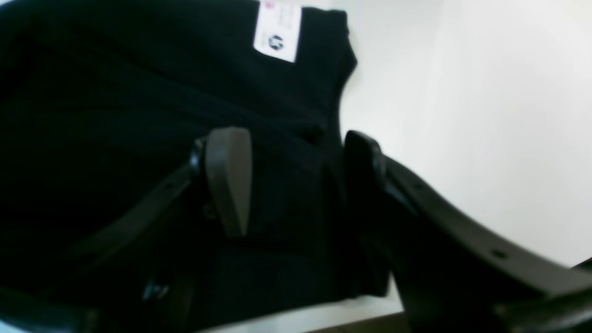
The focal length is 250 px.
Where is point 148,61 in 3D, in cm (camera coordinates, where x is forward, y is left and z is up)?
(15.7, 9.2, 6.6)

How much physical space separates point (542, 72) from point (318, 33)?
0.907 ft

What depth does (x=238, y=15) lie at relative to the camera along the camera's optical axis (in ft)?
0.636

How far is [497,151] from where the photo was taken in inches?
9.88

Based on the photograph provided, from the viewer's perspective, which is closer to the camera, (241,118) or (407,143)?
(241,118)

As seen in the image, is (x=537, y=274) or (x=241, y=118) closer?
(x=537, y=274)

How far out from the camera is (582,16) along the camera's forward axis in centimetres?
33.0

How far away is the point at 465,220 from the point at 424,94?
0.208 meters

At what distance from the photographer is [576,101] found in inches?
11.64

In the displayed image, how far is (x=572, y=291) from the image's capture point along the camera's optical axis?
4.2cm

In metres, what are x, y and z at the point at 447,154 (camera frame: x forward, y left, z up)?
(0.234, -0.139, 0.012)

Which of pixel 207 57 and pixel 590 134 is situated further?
pixel 590 134

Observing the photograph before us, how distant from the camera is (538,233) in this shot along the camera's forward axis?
9.79 inches

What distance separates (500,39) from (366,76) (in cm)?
18.3

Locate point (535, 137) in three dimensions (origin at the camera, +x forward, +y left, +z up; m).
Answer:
(0.268, -0.255, 0.032)

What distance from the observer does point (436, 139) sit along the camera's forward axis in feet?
0.766

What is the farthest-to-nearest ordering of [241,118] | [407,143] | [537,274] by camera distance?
[407,143]
[241,118]
[537,274]

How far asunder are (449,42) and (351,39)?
4.40 inches

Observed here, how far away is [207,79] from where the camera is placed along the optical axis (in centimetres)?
16.4

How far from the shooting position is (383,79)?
22.7 centimetres

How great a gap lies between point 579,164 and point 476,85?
0.523ft

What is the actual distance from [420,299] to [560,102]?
1.193 ft

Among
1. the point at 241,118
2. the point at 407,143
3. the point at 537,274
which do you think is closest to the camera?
the point at 537,274
